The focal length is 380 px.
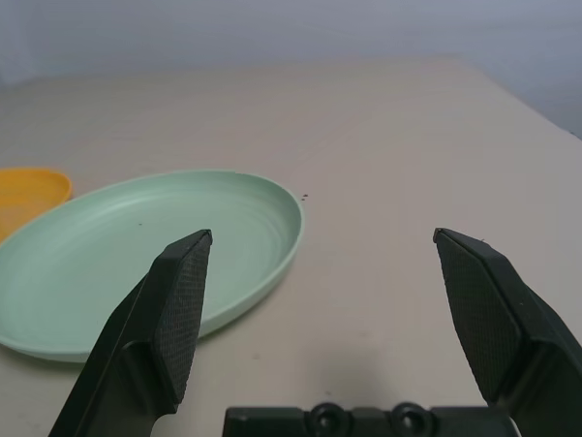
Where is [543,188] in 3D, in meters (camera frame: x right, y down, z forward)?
(0.201, -0.024, 0.301)

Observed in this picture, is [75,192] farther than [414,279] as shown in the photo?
Yes

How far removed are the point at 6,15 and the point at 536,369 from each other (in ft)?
3.231

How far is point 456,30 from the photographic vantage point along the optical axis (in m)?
0.653

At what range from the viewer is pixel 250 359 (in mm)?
186

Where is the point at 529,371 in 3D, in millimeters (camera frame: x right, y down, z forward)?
(50, 32, 78)

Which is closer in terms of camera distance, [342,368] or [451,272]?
[451,272]

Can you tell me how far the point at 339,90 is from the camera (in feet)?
1.879

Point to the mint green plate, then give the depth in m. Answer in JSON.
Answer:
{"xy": [133, 249], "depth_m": 0.269}

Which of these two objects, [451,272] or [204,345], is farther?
[204,345]

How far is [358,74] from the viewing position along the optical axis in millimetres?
638

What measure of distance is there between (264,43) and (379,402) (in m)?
0.679

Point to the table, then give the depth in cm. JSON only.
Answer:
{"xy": [422, 161], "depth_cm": 36.3}

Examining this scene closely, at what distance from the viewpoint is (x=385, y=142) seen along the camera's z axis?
40.7cm

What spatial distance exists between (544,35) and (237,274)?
70.3 centimetres

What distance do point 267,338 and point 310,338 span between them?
0.072ft

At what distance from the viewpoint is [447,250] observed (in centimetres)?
11.4

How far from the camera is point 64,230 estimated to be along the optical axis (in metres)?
0.279

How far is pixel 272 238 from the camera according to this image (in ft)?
0.869
